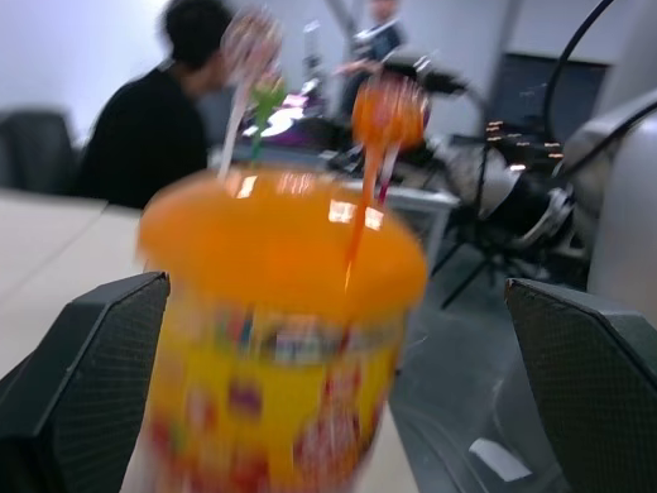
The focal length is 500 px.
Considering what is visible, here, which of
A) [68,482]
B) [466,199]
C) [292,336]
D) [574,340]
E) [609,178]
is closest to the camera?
[68,482]

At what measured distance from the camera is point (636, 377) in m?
0.067

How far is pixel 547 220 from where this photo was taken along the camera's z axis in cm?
44.5

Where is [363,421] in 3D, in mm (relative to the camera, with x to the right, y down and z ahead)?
(15, 77, 217)

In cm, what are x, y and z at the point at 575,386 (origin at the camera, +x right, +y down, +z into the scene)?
(3.8, 2.2, 7.9)

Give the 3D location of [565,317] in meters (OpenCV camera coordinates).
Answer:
(0.039, 0.012, 0.083)

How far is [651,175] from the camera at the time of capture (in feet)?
1.014

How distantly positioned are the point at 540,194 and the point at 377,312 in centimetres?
31.6

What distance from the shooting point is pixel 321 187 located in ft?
0.713

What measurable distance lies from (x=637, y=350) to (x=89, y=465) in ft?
0.247

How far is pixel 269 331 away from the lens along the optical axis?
0.187 m

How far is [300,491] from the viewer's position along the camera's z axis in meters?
0.215

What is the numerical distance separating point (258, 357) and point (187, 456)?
2.59 inches

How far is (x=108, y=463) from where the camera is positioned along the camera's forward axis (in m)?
0.069

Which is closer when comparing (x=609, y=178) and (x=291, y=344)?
(x=291, y=344)

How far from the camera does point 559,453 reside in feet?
0.271

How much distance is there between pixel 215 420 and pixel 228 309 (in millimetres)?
52

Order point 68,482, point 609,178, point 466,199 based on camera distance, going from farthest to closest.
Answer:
1. point 466,199
2. point 609,178
3. point 68,482

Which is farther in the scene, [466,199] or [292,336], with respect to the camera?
[466,199]

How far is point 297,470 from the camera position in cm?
20.9

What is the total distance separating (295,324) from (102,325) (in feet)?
0.394

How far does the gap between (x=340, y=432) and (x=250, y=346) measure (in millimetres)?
57
